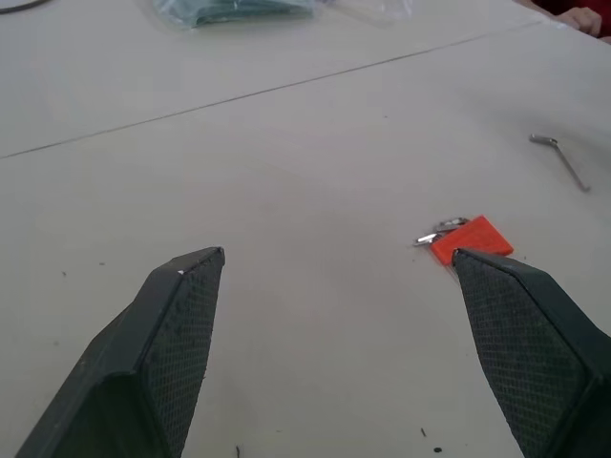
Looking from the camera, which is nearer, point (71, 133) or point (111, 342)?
point (111, 342)

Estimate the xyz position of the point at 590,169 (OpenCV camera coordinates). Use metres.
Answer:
(0.245, -0.053, 0.320)

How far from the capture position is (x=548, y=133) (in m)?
0.350

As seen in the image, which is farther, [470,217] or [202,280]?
[470,217]

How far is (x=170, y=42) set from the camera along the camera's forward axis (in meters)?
0.346

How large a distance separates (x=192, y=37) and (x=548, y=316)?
1.269 ft

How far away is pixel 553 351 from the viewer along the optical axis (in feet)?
0.209

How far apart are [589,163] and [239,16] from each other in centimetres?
37.0

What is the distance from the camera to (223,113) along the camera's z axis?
28.3cm

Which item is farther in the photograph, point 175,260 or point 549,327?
point 175,260

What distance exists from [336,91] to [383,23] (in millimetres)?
202

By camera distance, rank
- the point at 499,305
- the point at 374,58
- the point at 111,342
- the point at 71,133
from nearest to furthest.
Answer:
the point at 111,342 → the point at 499,305 → the point at 71,133 → the point at 374,58

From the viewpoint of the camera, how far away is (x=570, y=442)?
2.37 inches

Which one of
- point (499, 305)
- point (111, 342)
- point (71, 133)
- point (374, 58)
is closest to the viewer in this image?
point (111, 342)

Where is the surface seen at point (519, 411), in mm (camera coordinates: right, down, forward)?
(41, 35, 72)

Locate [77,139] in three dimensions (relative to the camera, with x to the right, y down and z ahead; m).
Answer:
(-0.145, -0.058, 0.237)

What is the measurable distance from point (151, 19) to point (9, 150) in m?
0.225

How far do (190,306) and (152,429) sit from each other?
0.074 feet

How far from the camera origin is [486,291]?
8.5 cm

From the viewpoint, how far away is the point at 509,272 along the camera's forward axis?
0.077 metres

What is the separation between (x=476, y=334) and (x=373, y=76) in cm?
32.8

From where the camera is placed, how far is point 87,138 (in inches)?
9.41

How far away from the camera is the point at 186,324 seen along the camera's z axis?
73 mm
